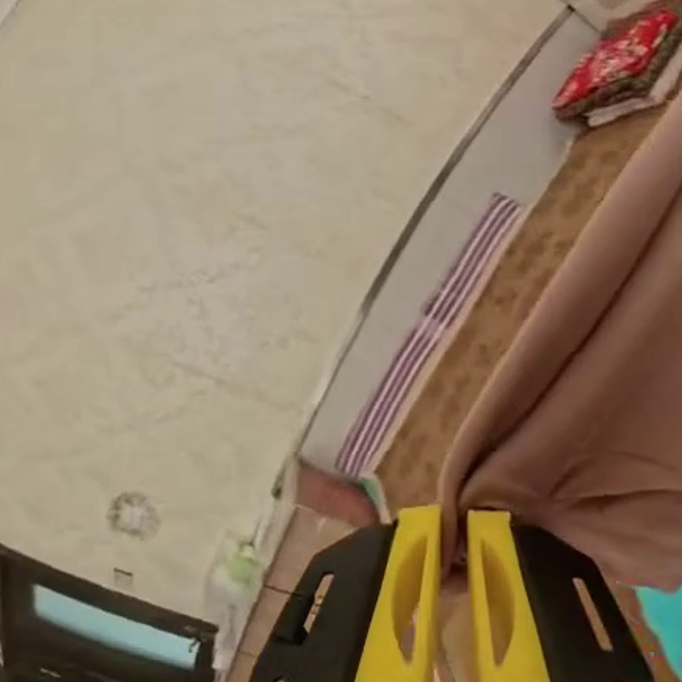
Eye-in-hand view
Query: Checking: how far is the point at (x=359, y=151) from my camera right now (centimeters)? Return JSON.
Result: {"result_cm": 147.7}
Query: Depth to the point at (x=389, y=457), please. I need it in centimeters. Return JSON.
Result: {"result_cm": 149.0}
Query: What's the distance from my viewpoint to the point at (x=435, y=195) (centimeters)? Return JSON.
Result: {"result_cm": 148.9}
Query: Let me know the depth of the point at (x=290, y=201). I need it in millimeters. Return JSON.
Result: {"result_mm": 1495}
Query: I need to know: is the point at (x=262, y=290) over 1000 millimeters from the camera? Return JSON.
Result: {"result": true}
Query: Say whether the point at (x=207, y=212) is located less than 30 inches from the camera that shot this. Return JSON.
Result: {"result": false}
